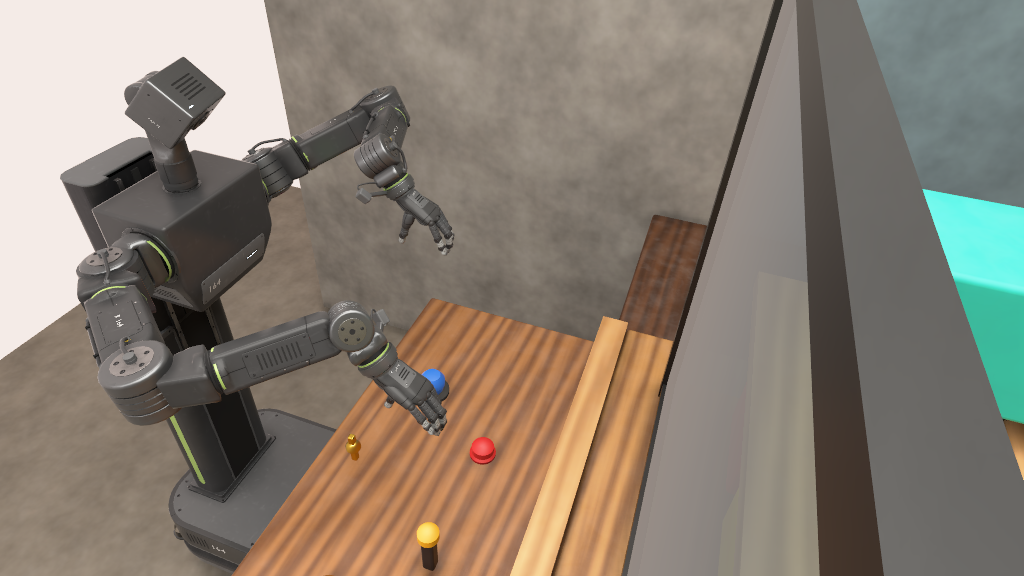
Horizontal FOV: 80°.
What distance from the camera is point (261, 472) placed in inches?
72.57

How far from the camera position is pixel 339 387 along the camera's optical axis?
2.44 metres

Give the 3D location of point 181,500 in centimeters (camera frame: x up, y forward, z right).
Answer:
(-61.0, 176.1, -94.8)

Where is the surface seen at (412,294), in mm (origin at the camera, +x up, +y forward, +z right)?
(-27, 2559, -415)

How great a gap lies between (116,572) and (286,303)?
1253 mm

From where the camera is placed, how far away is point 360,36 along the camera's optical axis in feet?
6.36

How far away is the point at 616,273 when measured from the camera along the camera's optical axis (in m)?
2.15

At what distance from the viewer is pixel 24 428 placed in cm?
221.9

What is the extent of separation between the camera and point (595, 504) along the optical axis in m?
1.09

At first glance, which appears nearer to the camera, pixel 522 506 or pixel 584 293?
pixel 522 506

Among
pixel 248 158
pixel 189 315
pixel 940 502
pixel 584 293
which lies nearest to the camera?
pixel 940 502

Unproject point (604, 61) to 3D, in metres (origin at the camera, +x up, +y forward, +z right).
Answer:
(0.638, 1.729, 0.261)

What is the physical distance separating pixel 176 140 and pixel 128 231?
0.652 feet

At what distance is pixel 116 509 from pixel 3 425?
2.110ft

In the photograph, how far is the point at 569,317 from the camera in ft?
7.68

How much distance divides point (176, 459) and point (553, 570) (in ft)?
5.57

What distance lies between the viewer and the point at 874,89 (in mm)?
298

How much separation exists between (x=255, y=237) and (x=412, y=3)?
36.22 inches

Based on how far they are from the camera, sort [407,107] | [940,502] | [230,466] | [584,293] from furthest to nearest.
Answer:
[584,293], [407,107], [230,466], [940,502]

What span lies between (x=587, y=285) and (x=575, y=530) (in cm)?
125.9

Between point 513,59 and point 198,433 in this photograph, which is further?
point 513,59

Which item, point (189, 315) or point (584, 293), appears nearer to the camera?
point (189, 315)

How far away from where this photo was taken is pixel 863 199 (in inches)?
8.41
